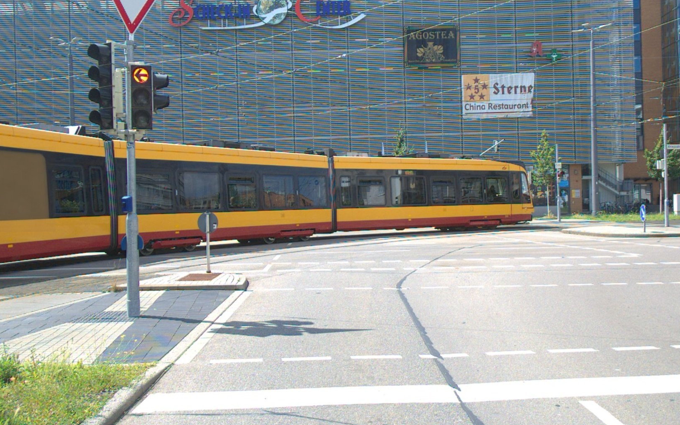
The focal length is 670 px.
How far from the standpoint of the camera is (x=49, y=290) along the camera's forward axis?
12155 mm

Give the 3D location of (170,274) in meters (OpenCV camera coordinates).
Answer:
(-3.47, 1.21, 13.84)

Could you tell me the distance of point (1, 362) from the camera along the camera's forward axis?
21.2 ft

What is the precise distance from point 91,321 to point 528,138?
59745 millimetres

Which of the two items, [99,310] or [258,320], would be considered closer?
[258,320]

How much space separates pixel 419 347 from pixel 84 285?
8.04m

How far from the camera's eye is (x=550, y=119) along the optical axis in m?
64.0

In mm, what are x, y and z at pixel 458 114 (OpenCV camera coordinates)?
(11374, -8927, 64323)

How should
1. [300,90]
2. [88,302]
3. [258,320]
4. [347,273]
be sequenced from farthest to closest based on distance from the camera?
1. [300,90]
2. [347,273]
3. [88,302]
4. [258,320]

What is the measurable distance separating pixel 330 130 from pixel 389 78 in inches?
293

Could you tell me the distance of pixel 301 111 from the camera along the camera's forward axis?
6484 cm

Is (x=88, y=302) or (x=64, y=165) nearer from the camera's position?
(x=88, y=302)

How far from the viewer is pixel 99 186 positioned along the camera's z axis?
1899 cm

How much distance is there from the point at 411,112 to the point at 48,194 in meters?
50.4

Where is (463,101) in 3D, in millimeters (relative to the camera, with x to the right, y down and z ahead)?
(11818, -10101, 64134)

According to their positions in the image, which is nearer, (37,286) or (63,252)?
(37,286)

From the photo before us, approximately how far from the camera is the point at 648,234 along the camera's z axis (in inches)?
960

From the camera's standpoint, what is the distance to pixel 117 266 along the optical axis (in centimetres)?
1682

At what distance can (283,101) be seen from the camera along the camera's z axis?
213 feet

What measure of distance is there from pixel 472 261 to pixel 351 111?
162ft

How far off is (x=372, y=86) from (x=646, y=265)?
51.1 meters

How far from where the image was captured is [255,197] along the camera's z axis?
27.7m

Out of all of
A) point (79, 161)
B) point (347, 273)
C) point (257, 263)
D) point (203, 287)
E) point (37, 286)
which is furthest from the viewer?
point (79, 161)
